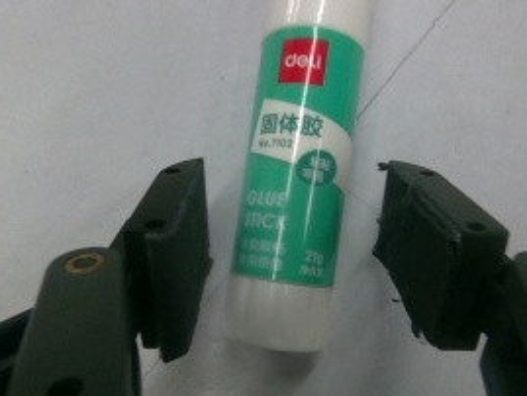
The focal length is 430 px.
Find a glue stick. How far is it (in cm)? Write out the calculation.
Pixel: (279, 314)
Endpoints: (248, 165), (345, 178)
Apparent span = √((345 - 248)² + (178 - 165)²) = 98 px
Physical span ≈ 2.2 cm
Depth = focal length × physical span / apparent span = 430 × 2.2 / 98 = 9.7 cm
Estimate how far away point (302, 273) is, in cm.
9.1
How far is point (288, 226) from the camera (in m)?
0.091
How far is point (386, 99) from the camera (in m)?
0.116
